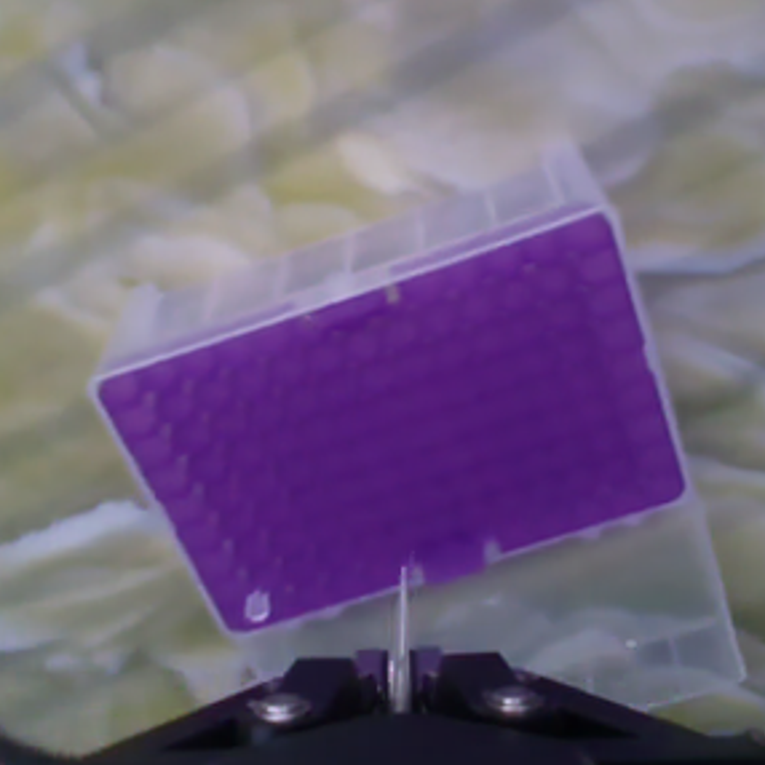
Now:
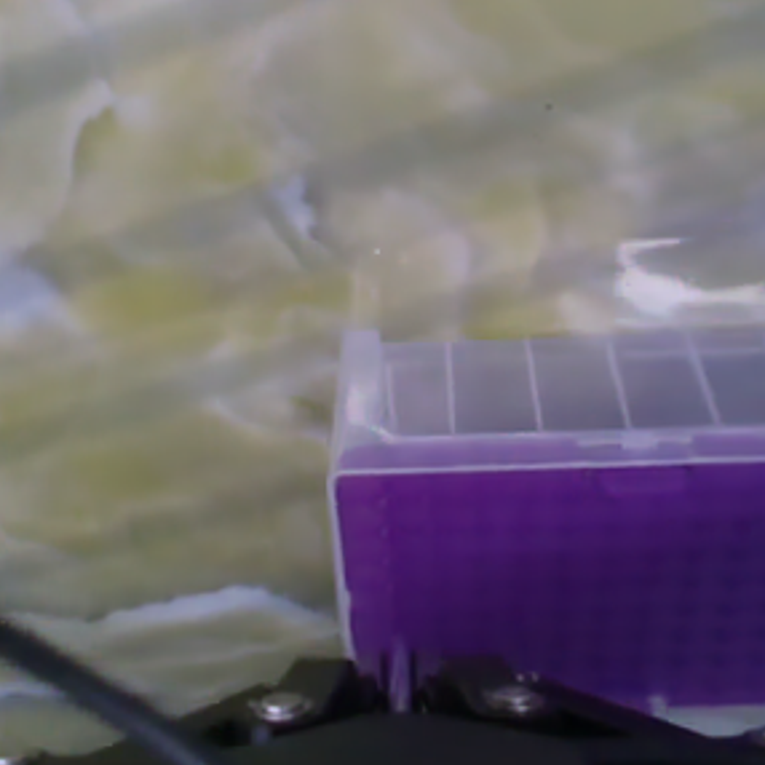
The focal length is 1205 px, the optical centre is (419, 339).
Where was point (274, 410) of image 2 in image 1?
[104, 294]
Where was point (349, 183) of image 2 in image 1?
[124, 45]
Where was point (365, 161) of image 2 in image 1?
[134, 22]
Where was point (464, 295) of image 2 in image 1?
[252, 150]
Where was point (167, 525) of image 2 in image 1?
[30, 438]
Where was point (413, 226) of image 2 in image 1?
[190, 82]
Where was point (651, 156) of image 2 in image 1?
out of view
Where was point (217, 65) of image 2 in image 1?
out of view
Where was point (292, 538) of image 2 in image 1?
hidden
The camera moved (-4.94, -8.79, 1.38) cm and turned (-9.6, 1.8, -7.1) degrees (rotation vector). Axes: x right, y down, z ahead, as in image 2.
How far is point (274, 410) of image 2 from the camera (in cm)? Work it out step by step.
Match in image 1: (104, 294)
Lens distortion: small
Without the rotation = (104, 294) rotated by (9.6, -1.8, 7.1) degrees = (76, 45)
Disparity in y = 45 - 410 = -365 px
Pixels from centre = 45 - 339 = -294 px
Depth = (focal length * move down - pixels from centre * move ahead) / disparity = (1205 * (-8.79) - (-294) * 1.38) / (-365) = (-10591.95 - (-405.72)) / (-365) = -10186.23 / (-365) = 27.9 cm
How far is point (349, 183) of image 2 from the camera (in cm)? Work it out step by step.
Match in image 1: (124, 45)
Lens distortion: small
Without the rotation = (124, 45) rotated by (9.6, -1.8, 7.1) degrees = (119, -223)
Disparity in y = -223 - 183 = -406 px
Pixels from centre = -223 - 339 = -562 px
Depth = (focal length * move down - pixels from centre * move ahead) / disparity = (1205 * (-8.79) - (-562) * 1.38) / (-406) = (-10591.95 - (-775.56)) / (-406) = -9816.39 / (-406) = 24.2 cm
